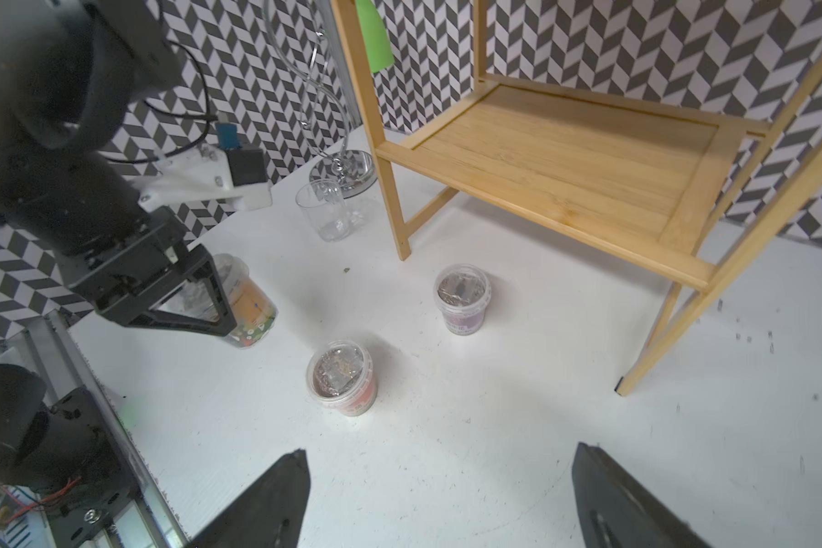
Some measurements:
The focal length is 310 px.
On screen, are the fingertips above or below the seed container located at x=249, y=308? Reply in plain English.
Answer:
The fingertips appear below the seed container located at x=249, y=308 in the camera image.
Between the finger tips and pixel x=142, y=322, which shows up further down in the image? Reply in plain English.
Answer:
In the image, the finger tips appear further down.
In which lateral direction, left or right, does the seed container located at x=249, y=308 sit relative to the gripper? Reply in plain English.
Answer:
The seed container located at x=249, y=308 is positioned to the gripper's left.
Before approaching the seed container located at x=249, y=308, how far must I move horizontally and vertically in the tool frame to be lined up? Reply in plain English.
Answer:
The alignment correction needed for the seed container located at x=249, y=308 in the end effector's frame is 0.168 m to the left and 0.073 m down.
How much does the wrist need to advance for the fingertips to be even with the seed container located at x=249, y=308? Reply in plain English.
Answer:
For the fingertips to be even with the seed container located at x=249, y=308, the arm must advance 0.204 m.
